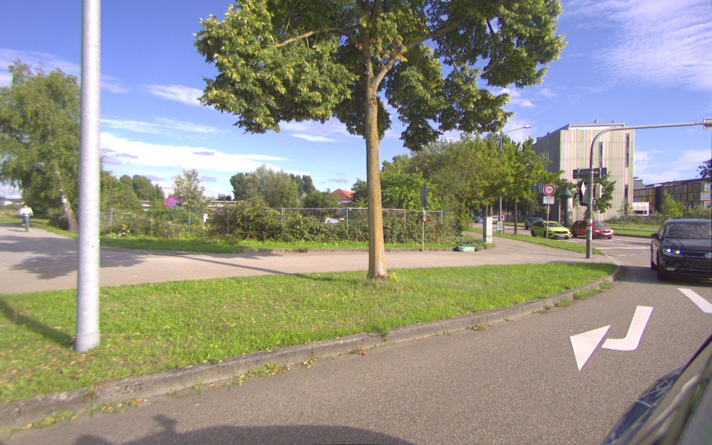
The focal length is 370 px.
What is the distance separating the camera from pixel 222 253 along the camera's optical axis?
12498 mm

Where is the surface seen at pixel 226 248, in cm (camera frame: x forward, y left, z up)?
(1307, 443, -103)

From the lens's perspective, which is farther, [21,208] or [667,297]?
[21,208]

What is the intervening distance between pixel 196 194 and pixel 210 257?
66.8 metres

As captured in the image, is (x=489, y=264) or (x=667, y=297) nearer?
(x=667, y=297)

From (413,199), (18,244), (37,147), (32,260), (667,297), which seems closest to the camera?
(667,297)

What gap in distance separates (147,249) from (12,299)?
7909 mm

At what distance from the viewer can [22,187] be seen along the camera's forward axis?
29.0 metres

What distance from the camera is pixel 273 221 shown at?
18972 millimetres

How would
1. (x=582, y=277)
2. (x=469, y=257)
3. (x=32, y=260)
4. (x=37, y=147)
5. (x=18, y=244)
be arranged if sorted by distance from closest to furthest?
(x=582, y=277) < (x=32, y=260) < (x=469, y=257) < (x=18, y=244) < (x=37, y=147)

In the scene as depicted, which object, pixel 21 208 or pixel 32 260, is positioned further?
pixel 21 208

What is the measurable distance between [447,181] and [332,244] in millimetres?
11441

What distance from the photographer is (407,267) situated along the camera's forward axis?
10631mm

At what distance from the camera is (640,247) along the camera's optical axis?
2061cm

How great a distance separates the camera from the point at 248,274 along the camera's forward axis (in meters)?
8.75

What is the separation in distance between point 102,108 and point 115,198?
44063 millimetres

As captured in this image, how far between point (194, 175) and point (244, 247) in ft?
216

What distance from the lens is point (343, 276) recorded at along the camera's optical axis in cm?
882

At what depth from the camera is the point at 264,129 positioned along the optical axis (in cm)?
660

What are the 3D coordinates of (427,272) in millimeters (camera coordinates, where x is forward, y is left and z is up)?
(9878, -2042, -1397)

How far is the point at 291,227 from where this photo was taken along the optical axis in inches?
774

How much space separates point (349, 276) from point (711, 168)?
51616 mm

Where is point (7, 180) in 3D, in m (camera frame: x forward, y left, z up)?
(25.48, 23.77, 2.55)
